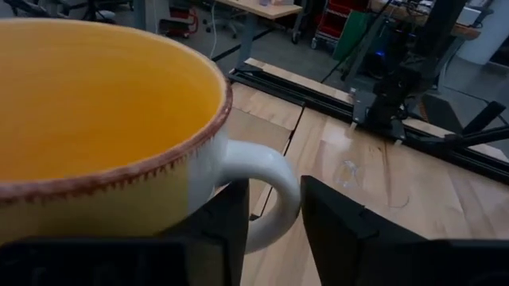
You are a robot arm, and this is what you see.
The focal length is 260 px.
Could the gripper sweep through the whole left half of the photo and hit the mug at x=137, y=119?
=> yes
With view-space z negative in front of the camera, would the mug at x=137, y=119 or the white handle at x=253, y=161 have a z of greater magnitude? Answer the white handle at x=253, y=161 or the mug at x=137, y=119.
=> the mug
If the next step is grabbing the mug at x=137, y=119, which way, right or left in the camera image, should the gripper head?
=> left
